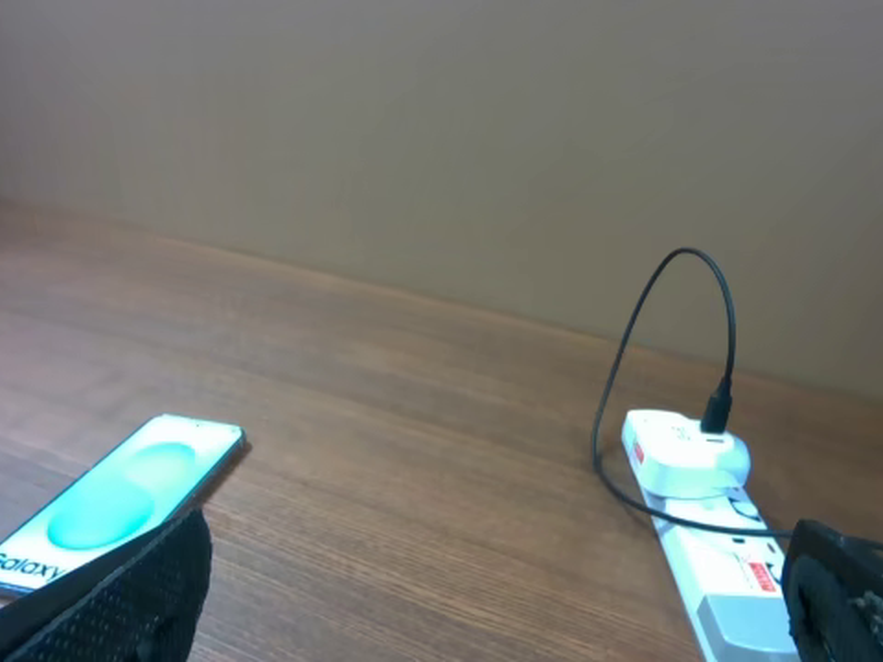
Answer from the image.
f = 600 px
Prompt: am i left of the phone
Answer yes or no.
Response: no

Prompt: In the direction the fingers point, how far is the white power strip ahead of the jaws (mm)?
Response: 216 mm

Prompt: is the gripper right of the white power strip
Answer yes or no.
Response: no

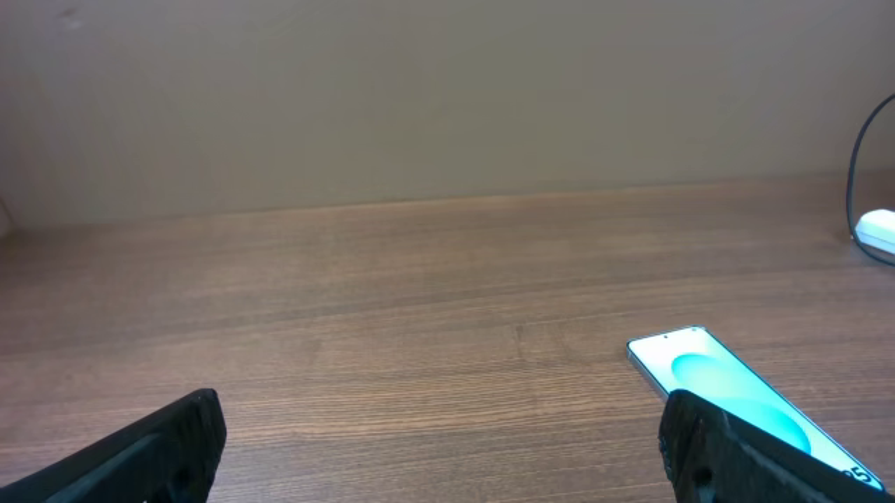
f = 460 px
Prompt: am i left of the phone
Answer yes or no.
Response: yes

Prompt: In the direction the fingers point, how far is the phone ahead of the jaws (mm)?
Response: 192 mm

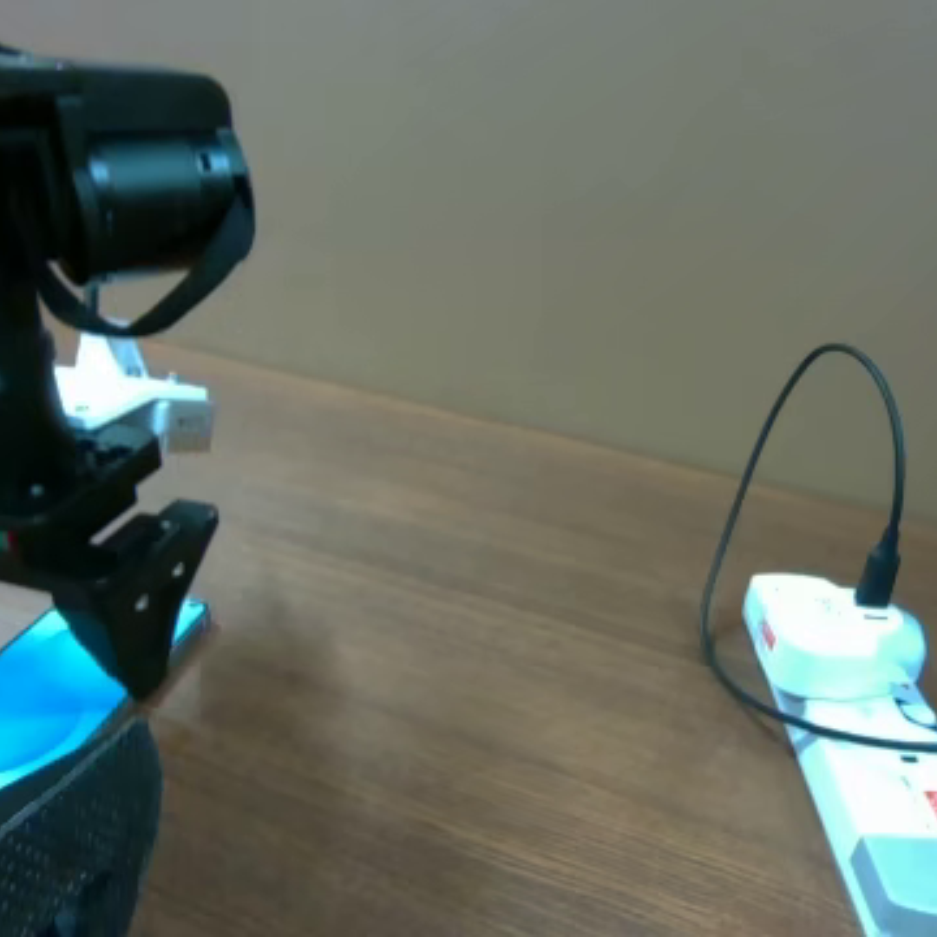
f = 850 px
Prompt: am i left of the phone
Answer yes or no.
Response: no

Prompt: In the direction the fingers point, how far is the phone ahead of the jaws (mm)?
Response: 192 mm

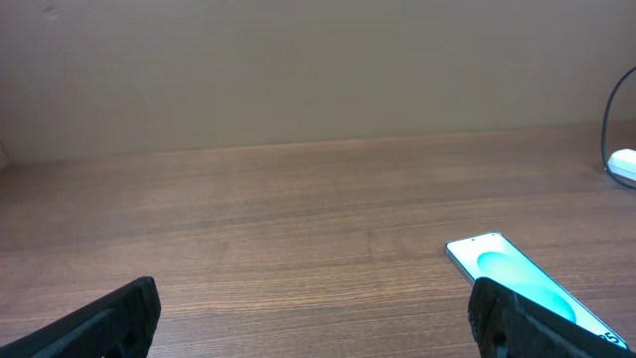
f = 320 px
Prompt: am i left of the phone
Answer yes or no.
Response: yes

Prompt: In the direction the fingers point, how far is the phone ahead of the jaws (mm)?
Response: 192 mm

